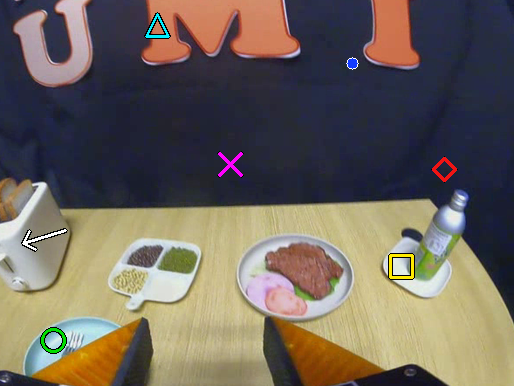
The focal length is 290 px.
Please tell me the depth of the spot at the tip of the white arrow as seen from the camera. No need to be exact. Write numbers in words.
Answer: thirty-six centimetres
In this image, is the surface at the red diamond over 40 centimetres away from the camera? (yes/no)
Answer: yes
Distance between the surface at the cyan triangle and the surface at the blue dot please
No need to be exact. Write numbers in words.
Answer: forty-six centimetres
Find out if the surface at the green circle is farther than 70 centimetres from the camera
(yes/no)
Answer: no
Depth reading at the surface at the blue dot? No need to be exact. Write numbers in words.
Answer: fifty-eight centimetres
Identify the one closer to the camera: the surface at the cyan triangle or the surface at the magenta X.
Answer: the surface at the cyan triangle
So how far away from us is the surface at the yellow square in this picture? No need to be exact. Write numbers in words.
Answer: fifty centimetres
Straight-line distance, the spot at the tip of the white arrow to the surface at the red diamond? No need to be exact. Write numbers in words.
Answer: one hundred seven centimetres
